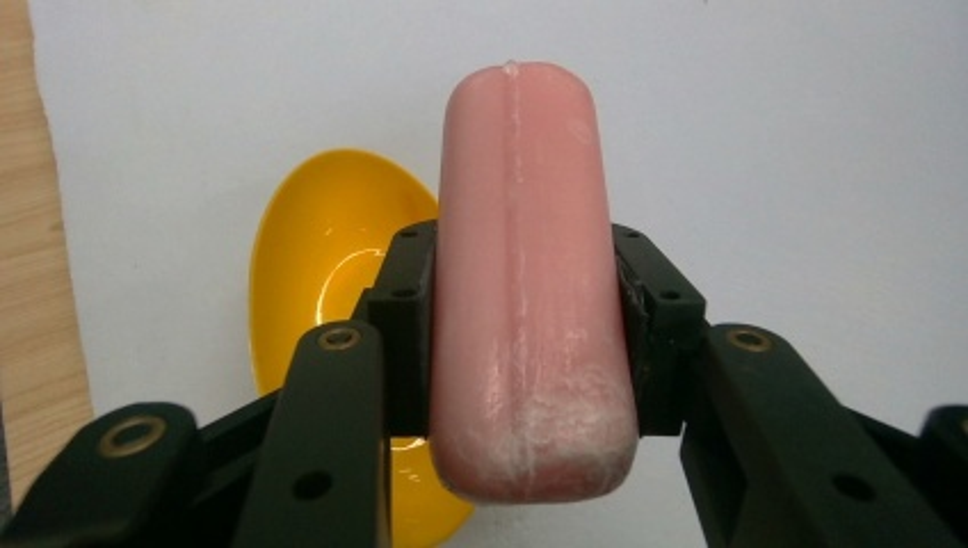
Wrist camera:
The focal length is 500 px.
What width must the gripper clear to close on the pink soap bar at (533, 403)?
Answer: around 3 cm
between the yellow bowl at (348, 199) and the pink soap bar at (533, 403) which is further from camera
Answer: the yellow bowl
